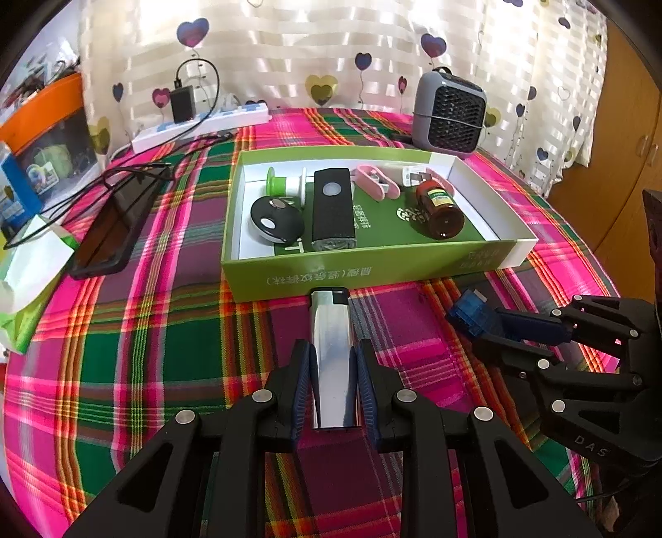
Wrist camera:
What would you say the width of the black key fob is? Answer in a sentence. My estimate is 3.7 centimeters.
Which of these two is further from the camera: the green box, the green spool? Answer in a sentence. The farther one is the green spool.
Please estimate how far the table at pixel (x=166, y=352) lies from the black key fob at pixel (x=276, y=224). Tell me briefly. 10.6 centimeters or so.
